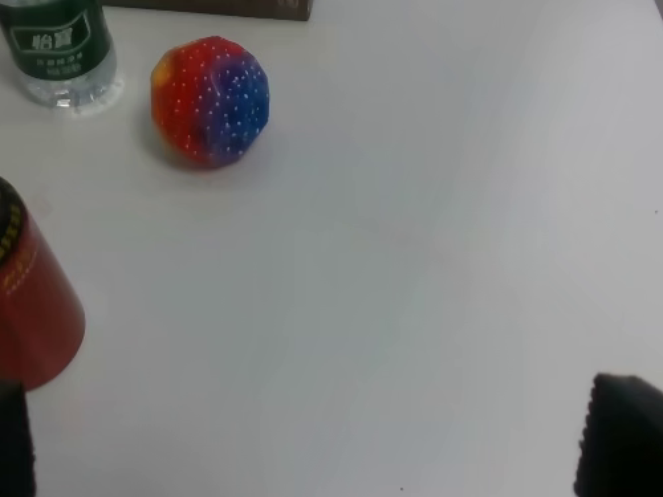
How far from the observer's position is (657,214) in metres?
0.447

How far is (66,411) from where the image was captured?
1.243 ft

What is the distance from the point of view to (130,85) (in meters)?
0.505

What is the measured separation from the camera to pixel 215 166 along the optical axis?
45.8 cm

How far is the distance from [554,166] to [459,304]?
11.1 cm

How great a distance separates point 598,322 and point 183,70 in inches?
9.77

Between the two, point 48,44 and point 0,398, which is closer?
point 0,398

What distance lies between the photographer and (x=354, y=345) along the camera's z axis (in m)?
0.400

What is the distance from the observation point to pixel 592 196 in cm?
45.4

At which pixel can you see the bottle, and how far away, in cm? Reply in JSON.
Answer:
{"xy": [41, 4], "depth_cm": 42.4}

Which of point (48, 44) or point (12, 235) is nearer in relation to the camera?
point (12, 235)

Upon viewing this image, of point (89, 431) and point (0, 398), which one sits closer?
point (0, 398)

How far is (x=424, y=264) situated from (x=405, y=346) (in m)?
0.051

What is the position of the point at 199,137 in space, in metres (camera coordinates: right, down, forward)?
(-0.071, -0.060, 0.427)

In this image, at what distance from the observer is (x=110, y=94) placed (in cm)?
49.5

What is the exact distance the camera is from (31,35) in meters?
0.438

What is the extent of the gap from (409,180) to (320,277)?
83mm

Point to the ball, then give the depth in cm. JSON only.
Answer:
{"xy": [210, 101], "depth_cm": 41.7}

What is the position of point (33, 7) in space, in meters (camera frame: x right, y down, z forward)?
(-0.160, -0.130, 0.424)
